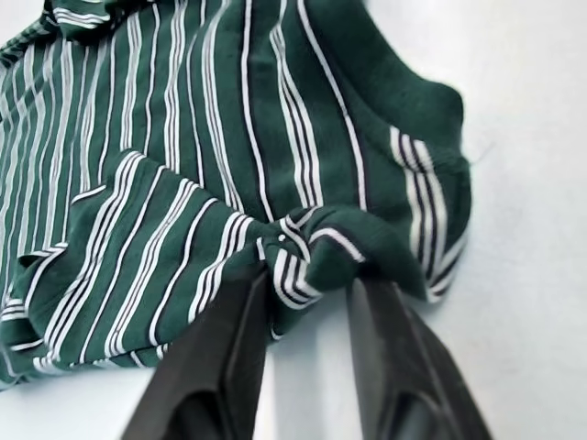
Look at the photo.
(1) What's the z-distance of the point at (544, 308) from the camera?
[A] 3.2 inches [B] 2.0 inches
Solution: [A] 3.2 inches
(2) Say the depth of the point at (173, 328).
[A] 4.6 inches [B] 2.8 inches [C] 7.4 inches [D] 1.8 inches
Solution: [A] 4.6 inches
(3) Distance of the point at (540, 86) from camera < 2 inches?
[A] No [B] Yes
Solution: [A] No
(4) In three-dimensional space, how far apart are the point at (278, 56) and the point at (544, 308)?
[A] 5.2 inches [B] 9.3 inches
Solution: [A] 5.2 inches
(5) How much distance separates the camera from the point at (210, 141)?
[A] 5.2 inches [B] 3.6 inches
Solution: [A] 5.2 inches
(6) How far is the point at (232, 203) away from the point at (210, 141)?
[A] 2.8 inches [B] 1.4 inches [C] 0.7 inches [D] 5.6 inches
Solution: [B] 1.4 inches
